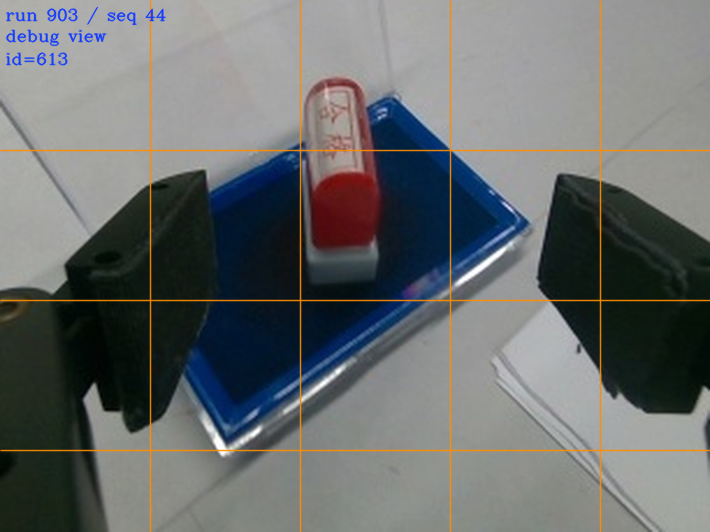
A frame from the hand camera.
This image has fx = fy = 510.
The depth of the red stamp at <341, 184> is 135 mm.
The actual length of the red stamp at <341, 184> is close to 66 mm.
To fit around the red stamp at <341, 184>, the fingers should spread 19 mm.
